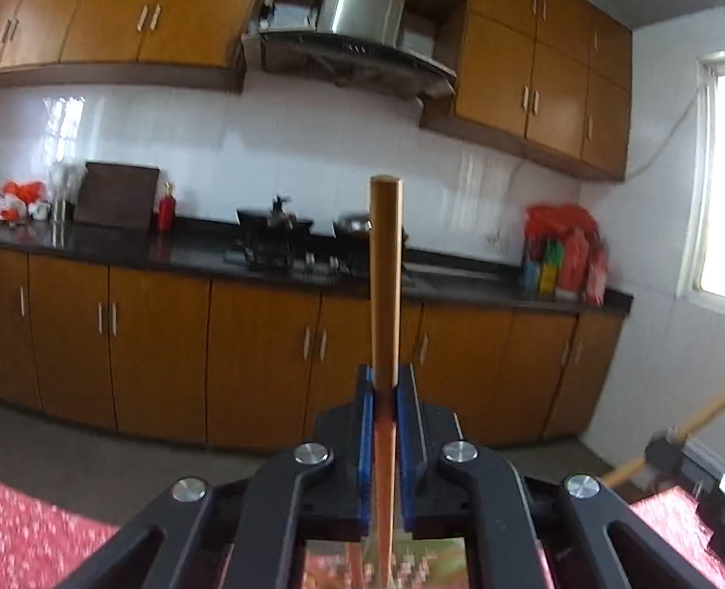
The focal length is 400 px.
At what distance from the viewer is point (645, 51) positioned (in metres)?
1.497

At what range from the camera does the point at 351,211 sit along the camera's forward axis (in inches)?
72.85

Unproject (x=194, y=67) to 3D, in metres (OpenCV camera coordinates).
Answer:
(-0.662, -0.860, 1.243)

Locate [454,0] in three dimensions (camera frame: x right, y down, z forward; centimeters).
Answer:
(41.1, -136.2, 142.7)

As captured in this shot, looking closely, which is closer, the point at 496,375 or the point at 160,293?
the point at 160,293

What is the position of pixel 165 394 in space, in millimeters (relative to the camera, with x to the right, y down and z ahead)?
(-725, 371, 1292)

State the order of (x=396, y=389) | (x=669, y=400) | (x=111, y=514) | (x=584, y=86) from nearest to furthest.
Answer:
(x=396, y=389), (x=111, y=514), (x=669, y=400), (x=584, y=86)

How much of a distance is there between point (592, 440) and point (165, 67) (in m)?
2.720

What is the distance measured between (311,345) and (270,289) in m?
0.244

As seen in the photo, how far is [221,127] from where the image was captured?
1.626 m

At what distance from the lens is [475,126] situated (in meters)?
1.575

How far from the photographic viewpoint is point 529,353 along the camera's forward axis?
159.9 centimetres

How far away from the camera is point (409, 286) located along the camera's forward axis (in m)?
1.474

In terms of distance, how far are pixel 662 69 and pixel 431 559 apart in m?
2.384

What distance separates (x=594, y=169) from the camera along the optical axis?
5.710 feet

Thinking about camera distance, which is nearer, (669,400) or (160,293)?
(160,293)

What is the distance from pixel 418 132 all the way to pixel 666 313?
1517mm

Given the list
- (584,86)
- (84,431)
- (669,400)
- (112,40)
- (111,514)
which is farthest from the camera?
(584,86)

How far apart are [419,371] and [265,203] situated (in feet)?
3.315

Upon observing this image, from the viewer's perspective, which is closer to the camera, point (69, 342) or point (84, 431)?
point (69, 342)

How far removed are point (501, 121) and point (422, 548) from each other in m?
1.667

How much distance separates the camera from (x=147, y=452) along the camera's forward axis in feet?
4.253

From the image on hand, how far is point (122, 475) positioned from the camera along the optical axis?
1125mm
